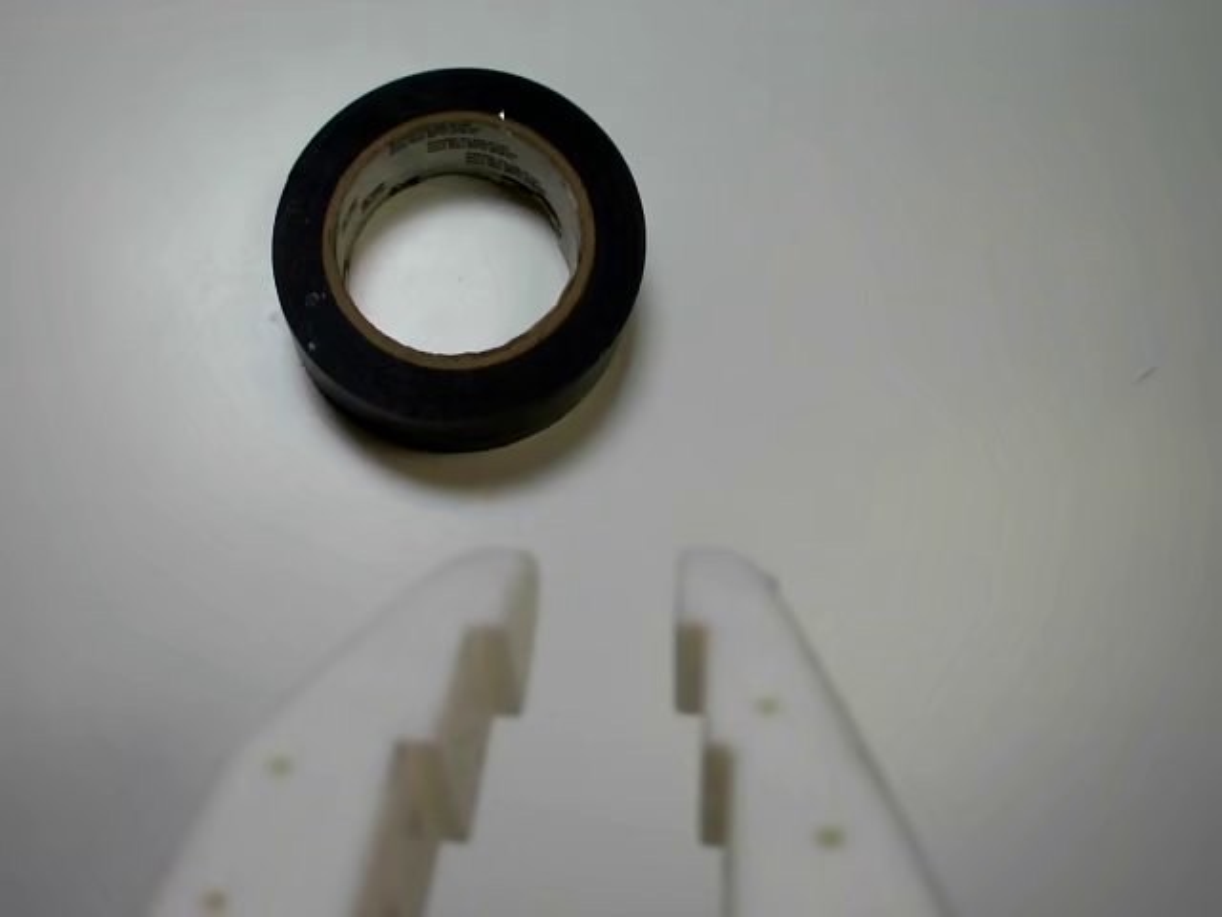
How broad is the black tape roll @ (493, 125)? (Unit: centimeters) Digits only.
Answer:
13.5
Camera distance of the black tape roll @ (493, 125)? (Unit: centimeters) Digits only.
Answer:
18.1
